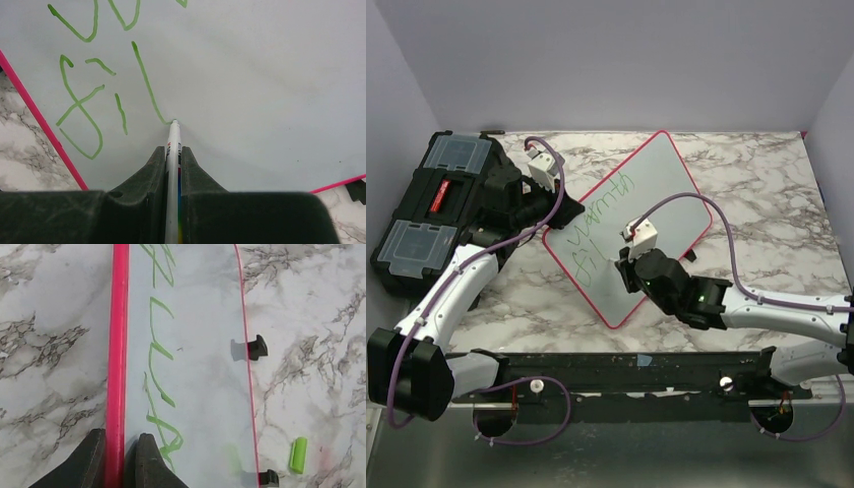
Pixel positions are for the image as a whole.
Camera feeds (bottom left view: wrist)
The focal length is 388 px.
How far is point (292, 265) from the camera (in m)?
0.54
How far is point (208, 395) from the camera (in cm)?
24.6
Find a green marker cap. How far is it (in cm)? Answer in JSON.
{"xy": [298, 454], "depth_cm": 43.1}
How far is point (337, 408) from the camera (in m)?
0.48
